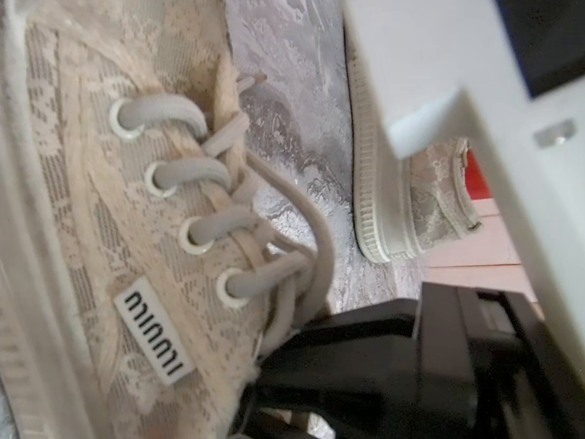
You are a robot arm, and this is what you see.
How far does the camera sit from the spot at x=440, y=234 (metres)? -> Around 0.370 metres.
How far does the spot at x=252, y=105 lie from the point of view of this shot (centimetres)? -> It's 24.2 centimetres away.
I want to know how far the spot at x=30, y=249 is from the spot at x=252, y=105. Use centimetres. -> They're about 17.6 centimetres apart.
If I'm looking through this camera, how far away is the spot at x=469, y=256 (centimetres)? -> It's about 69.6 centimetres away.
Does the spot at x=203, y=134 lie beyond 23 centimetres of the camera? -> No
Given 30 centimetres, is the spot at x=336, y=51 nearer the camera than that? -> No
